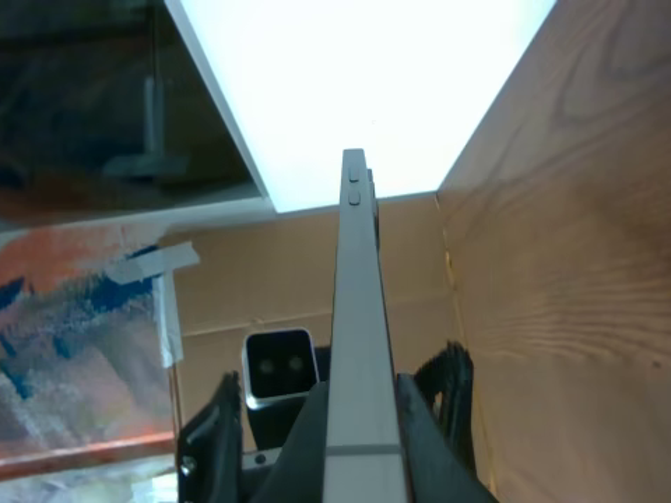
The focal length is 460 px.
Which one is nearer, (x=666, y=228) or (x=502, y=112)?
(x=666, y=228)

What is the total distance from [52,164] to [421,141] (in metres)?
0.800

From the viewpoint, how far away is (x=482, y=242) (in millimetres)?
743

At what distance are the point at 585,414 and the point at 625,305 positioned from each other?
0.167 m

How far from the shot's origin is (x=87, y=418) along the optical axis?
90.0cm

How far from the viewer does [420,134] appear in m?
0.699

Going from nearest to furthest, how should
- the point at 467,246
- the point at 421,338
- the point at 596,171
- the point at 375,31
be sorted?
the point at 596,171
the point at 375,31
the point at 467,246
the point at 421,338

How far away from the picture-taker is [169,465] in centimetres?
88.4

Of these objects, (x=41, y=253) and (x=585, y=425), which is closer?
(x=585, y=425)

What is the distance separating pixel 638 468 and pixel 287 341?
374 mm

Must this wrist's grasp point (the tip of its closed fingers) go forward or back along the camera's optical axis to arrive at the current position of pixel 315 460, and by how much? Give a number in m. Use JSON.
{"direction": "back", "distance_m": 0.031}

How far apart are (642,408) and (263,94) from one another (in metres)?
0.506

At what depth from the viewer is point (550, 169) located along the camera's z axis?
49.8 cm

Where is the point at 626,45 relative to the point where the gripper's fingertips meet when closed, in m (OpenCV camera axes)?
(0.230, -0.199, 0.256)

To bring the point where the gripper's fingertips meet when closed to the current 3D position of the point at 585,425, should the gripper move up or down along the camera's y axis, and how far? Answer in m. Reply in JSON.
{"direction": "down", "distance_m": 0.163}

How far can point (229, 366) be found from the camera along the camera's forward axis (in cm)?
92.2

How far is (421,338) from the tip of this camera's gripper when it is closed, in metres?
0.866

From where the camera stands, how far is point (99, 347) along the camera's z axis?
0.926 metres

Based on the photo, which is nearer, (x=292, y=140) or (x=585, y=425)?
(x=585, y=425)

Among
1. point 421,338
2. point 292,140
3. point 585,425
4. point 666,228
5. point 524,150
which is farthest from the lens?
point 421,338

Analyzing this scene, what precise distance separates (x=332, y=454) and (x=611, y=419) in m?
0.500

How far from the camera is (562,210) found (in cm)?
48.4

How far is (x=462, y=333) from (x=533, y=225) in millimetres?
424

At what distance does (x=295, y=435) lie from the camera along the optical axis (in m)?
0.071

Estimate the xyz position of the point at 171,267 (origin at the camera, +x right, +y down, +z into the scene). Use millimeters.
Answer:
(-343, 34, 960)

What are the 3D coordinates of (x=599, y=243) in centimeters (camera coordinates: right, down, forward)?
(25.4, -0.7, 42.7)

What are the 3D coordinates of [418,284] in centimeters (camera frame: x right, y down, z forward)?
(17.6, 6.9, 95.1)
